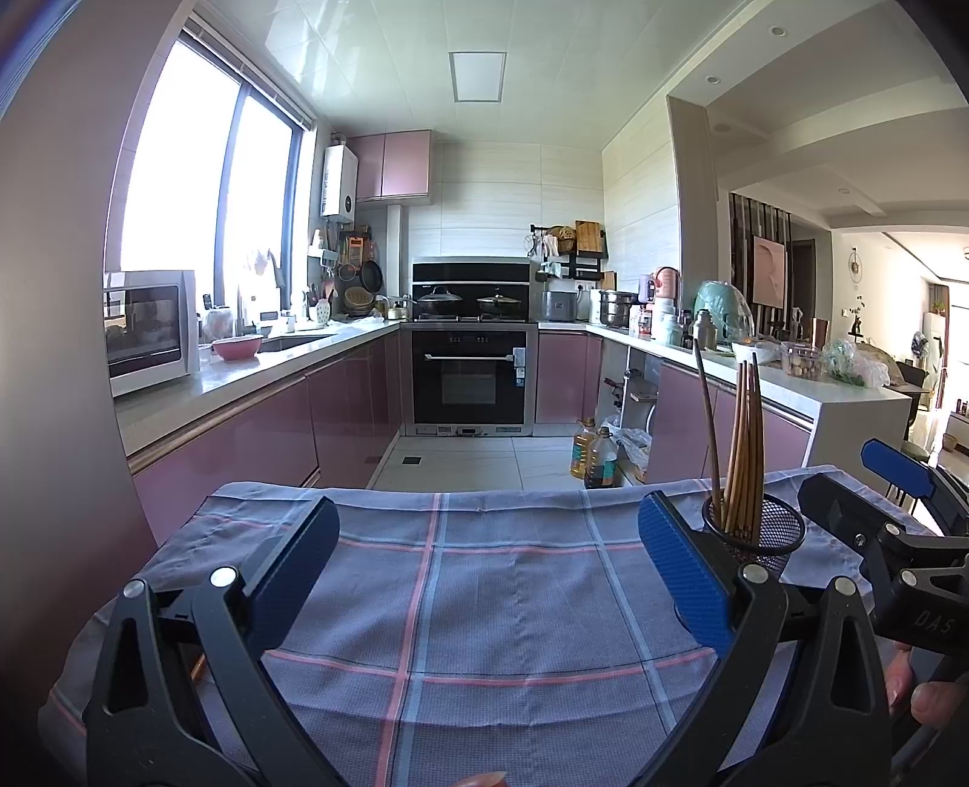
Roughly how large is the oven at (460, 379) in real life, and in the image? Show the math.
True size ≈ 88.3 cm
Opposite edges: (404, 379), (535, 379)
Size in pixels = 535 − 404 = 131 px
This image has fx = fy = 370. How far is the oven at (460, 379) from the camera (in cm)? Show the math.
Distance from the camera = focal length × true size / size in pixels = 370 × 88.3 / 131 = 249.4 cm
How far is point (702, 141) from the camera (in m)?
1.498
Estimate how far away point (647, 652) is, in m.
0.210
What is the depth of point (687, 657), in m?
0.201
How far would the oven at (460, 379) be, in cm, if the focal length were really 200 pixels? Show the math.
Distance from the camera = focal length × true size / size in pixels = 200 × 88.3 / 131 = 134.8 cm
